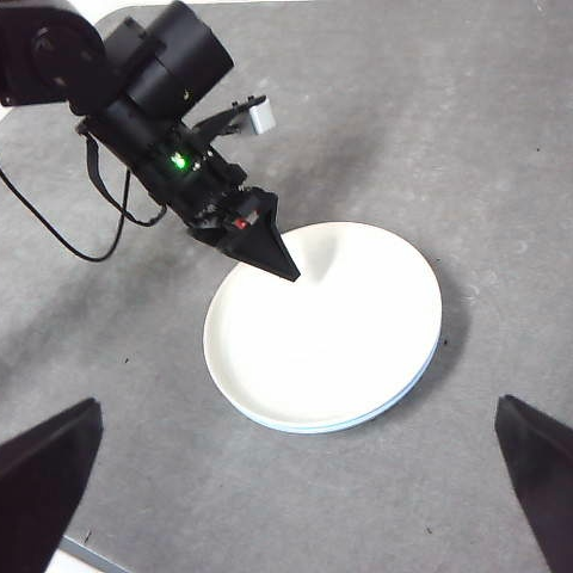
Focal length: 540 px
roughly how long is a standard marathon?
about 42.2 km
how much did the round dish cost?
can't tell from the photo
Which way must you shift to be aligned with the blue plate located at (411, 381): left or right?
right
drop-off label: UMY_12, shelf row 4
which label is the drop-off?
The drop-off label is UMY_12.
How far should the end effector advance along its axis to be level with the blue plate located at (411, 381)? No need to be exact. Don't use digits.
ten inches
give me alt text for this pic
A black robot gripper reaches over a pale round plate on a grey surface.
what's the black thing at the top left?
a robot arm with a gripper
